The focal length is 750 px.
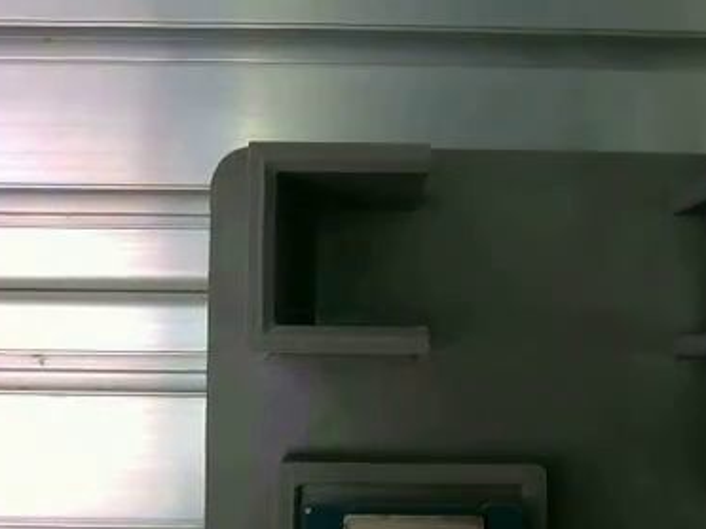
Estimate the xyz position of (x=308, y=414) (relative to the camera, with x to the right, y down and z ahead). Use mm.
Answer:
(-10, 34, 170)

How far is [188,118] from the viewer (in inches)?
7.21

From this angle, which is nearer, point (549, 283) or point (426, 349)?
point (426, 349)

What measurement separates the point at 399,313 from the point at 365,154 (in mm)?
46

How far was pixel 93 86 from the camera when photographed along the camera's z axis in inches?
7.26

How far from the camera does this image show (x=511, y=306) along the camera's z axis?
17.2 cm

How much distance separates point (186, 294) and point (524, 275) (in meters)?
0.080

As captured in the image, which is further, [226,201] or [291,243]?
[226,201]

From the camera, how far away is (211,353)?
0.172 metres

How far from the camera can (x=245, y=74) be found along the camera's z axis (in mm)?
184

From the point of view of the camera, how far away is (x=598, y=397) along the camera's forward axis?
170mm

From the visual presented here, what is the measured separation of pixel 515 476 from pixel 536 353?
0.094 feet

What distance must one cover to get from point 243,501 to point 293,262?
58 mm

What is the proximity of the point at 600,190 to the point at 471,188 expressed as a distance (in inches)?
1.18

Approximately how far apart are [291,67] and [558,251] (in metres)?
0.077

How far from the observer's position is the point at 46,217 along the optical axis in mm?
184

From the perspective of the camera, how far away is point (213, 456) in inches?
6.69

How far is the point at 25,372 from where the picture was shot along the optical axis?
0.593 feet

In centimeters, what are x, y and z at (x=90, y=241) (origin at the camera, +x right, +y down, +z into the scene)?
(-6.3, -0.5, 18.2)

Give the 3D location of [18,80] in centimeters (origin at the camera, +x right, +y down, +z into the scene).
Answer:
(-8.1, -4.4, 18.5)
